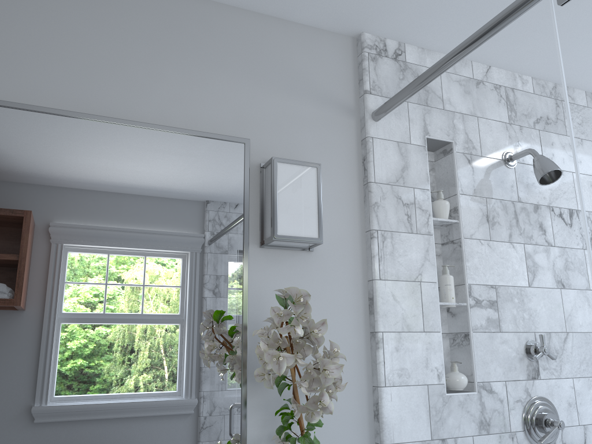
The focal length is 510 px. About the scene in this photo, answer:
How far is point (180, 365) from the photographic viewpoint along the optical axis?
4.39 feet

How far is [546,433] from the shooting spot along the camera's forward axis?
139 inches

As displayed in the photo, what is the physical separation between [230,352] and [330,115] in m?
0.85

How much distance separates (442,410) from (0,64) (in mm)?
3767

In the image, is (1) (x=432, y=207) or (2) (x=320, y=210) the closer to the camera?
(2) (x=320, y=210)

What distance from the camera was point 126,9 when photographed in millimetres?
1533

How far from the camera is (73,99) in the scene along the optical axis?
1410 mm

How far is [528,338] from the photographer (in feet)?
13.4

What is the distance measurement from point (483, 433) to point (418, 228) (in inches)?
78.8

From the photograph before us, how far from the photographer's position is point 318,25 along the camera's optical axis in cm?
180

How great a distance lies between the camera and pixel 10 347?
1.20 m

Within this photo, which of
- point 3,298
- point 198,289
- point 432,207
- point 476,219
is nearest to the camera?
point 3,298

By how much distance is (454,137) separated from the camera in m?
5.33

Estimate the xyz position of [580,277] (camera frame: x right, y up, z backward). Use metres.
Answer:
(2.38, -0.46, -4.28)

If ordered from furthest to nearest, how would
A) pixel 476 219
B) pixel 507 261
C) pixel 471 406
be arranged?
1. pixel 476 219
2. pixel 507 261
3. pixel 471 406

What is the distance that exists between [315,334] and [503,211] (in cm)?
411

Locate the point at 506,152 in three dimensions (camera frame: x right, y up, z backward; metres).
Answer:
(2.07, 0.69, -5.05)

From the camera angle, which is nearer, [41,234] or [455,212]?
[41,234]

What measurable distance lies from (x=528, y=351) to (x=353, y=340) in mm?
3017

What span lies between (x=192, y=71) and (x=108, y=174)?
0.43 meters

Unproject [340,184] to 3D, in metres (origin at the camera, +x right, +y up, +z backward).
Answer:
(0.15, 0.12, -1.70)

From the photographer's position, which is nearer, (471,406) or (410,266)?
(471,406)

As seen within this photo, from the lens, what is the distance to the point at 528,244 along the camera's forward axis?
4.56m
